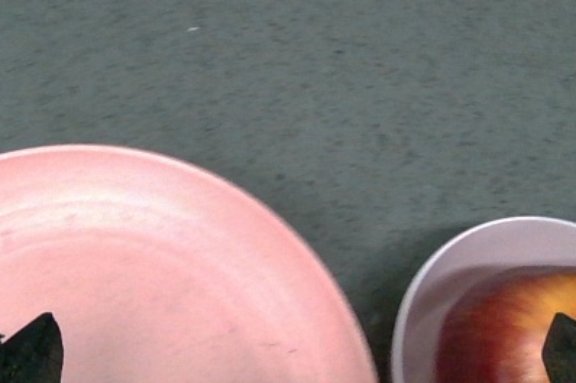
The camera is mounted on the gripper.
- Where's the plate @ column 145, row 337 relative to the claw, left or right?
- Left
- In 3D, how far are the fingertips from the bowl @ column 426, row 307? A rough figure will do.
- 136 millimetres
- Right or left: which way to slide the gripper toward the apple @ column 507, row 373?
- Right
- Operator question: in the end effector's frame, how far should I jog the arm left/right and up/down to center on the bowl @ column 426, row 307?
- 61 millimetres right and 71 millimetres down
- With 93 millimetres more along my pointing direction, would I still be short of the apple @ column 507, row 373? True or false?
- False
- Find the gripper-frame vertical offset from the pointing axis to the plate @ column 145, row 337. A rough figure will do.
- 86 millimetres down
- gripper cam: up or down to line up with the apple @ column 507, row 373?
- Down
